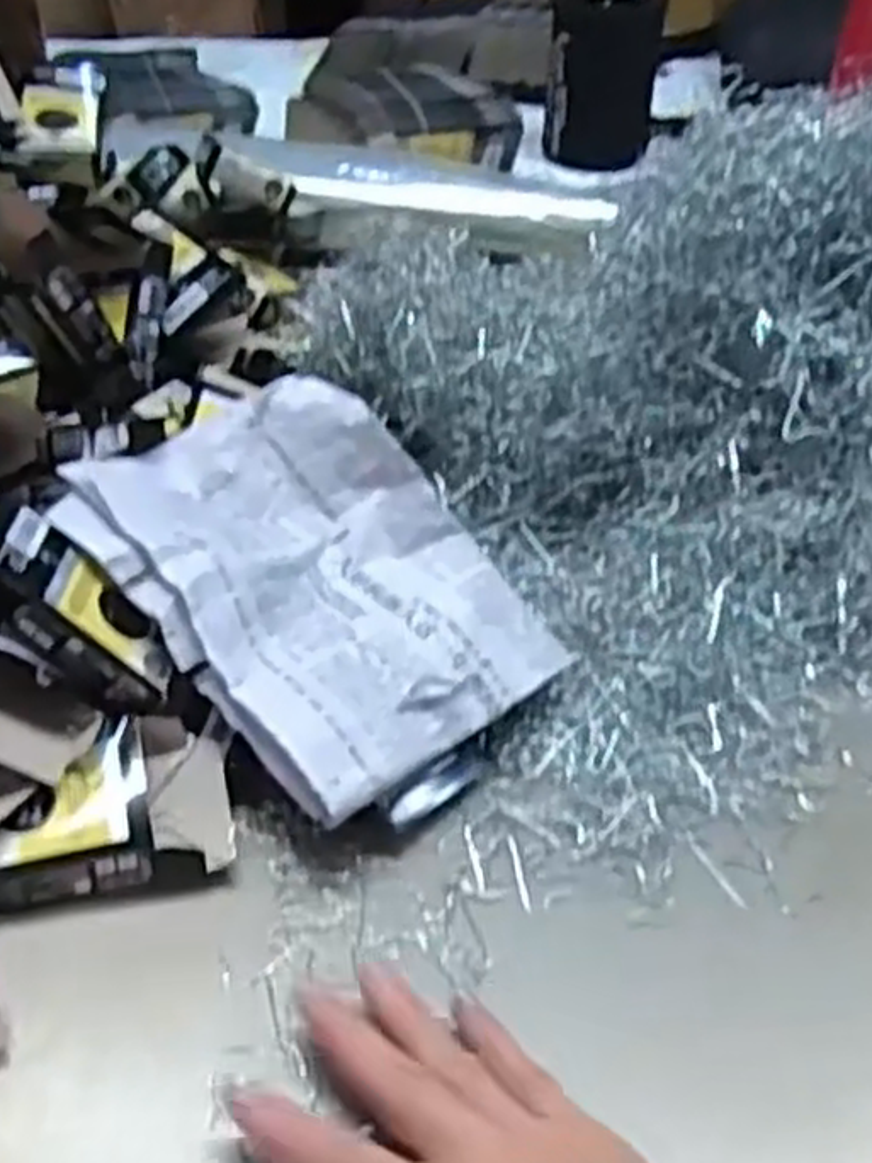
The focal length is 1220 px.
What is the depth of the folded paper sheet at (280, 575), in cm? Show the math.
Edges: (181, 433), (447, 753)
True size ≈ 17.8 cm
Apparent size = √((447 - 181)² + (753 - 433)²) = 416 px
Depth = focal length · true size / apparent size = 1220 · 17.8 / 416 = 52.2 cm
